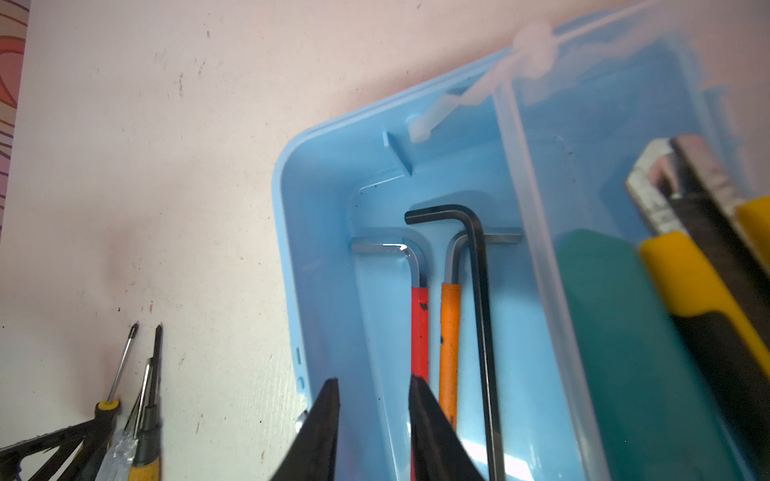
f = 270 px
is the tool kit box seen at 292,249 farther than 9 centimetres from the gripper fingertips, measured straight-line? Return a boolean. False
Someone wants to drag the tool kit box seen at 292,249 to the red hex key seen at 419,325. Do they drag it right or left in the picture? right
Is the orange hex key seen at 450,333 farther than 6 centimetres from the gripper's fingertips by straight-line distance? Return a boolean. True
